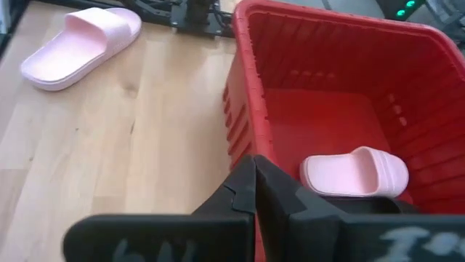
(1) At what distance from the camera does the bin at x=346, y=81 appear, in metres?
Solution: ~0.573m
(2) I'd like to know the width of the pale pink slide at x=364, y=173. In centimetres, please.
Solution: ~9.7cm
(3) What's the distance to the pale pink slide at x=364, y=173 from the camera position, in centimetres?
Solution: ~47.0cm
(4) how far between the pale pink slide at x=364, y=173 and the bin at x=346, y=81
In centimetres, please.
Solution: ~23.1cm
